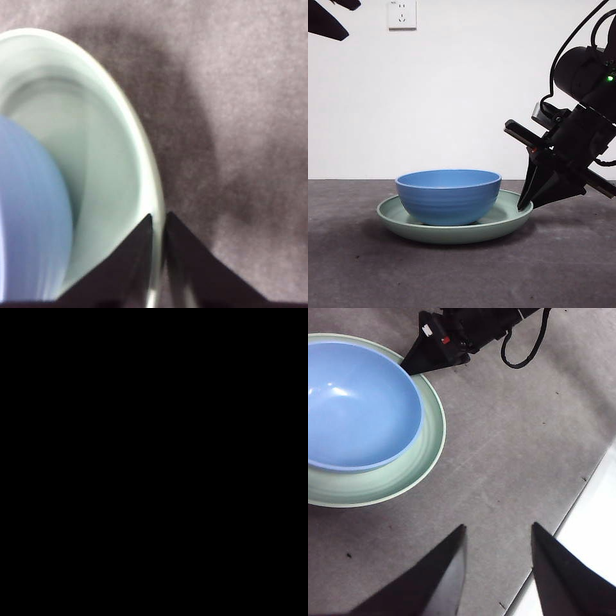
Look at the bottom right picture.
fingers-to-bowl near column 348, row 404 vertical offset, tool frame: 0.020 metres up.
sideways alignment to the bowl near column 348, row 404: 0.161 metres to the left.
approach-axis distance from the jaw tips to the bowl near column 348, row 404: 0.205 metres.
